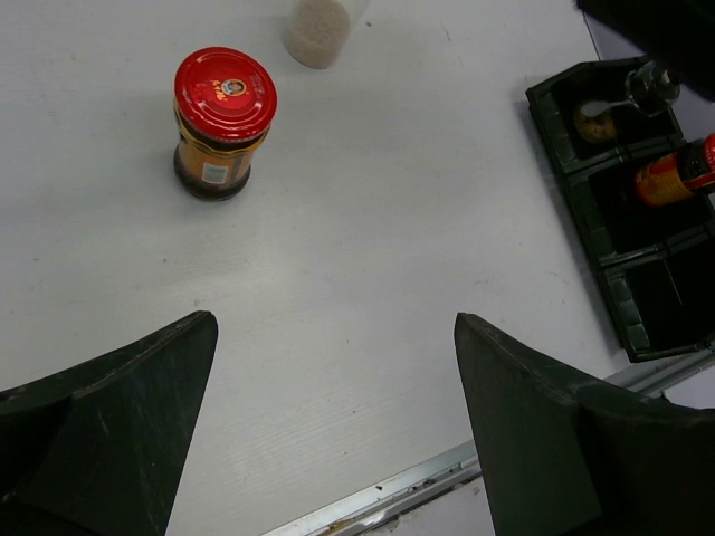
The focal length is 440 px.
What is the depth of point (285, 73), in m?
0.456
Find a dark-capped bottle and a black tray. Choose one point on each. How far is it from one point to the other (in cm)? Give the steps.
Dark-capped bottle: at (608, 112), depth ≈ 58.0 cm
Black tray: at (581, 218), depth ≈ 54.2 cm
Offset across the image ≈ 15.8 cm
Depth offset = 58.0 - 54.2 = 3.8 cm
Straight-line distance = sqrt(offset across the image^2 + depth offset^2) = sqrt(15.8^2 + 3.8^2) = 16.3 cm
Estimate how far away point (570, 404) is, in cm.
7.3
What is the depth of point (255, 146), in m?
0.317
